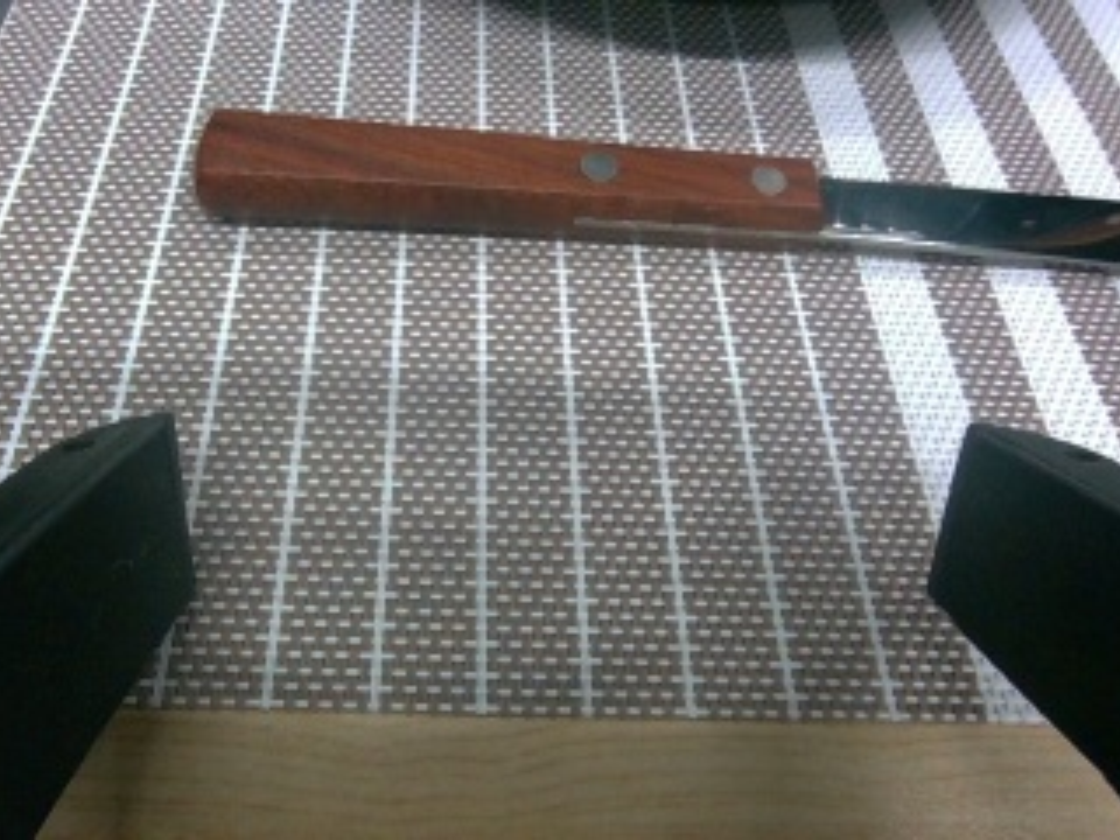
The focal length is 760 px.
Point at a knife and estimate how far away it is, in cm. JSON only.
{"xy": [292, 169], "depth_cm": 11.7}
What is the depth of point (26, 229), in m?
0.119
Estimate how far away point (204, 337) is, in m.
0.112
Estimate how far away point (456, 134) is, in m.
0.123
